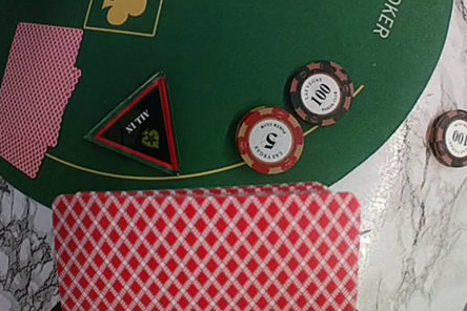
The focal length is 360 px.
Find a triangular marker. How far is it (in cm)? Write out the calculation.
Pixel: (137, 129)
Endpoints: (131, 156), (163, 76)
Size in pixels = √((163 − 131)² + (156 − 76)²) = 86 px
True size ≈ 5.6 cm
Depth = focal length × true size ÷ size in pixels = 360 × 5.6 ÷ 86 = 23.4 cm
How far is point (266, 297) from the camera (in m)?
0.061
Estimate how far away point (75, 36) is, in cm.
24.6
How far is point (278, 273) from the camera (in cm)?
6.1
